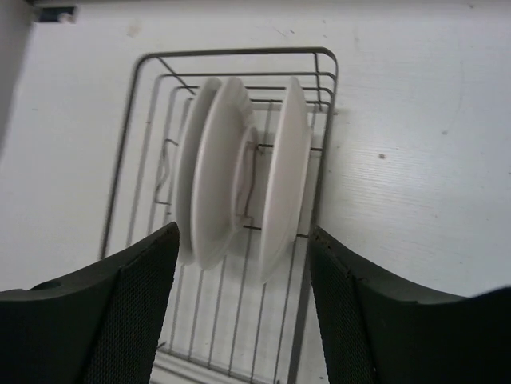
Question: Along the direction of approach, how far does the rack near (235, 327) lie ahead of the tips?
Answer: Still 48 millimeters.

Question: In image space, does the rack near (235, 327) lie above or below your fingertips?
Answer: In the picture, the rack near (235, 327) is below the fingertips.

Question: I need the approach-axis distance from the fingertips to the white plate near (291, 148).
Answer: Still 102 millimeters.

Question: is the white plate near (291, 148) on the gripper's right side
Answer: Yes.

